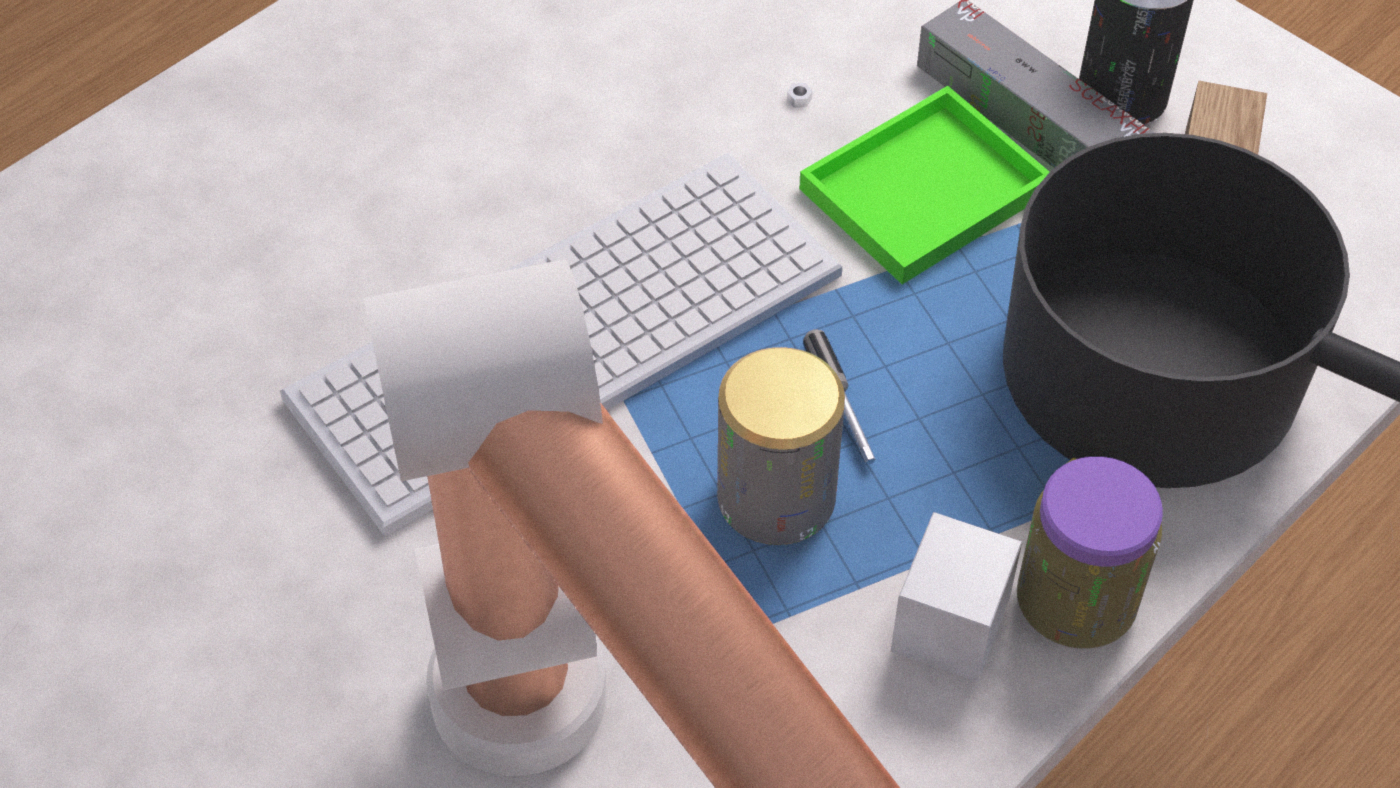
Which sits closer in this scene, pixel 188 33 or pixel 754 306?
pixel 754 306

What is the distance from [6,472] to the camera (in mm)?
1314

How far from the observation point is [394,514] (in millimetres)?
1278

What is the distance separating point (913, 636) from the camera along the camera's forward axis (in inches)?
47.71

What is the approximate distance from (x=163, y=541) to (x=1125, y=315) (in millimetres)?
638

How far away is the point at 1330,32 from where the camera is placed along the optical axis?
2.57 m

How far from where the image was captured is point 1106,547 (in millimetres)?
1155

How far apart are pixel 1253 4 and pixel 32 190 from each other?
1.67 m

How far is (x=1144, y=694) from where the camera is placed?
2.02 metres

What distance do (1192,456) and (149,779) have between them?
649 millimetres

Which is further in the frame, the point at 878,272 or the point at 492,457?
the point at 878,272

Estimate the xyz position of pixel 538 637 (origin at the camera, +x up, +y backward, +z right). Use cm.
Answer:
(-12.8, -109.8, -8.5)

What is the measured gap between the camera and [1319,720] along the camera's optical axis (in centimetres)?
200.1

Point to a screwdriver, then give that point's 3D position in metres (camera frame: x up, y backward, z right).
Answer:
(826, 352), at (0.027, -1.351, 0.082)

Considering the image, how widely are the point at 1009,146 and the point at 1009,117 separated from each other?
3.0cm

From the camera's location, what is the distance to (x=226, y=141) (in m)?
1.49

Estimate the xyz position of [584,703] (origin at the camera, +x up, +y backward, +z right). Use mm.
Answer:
(-175, -1176, -65)

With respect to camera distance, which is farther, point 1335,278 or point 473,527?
point 1335,278
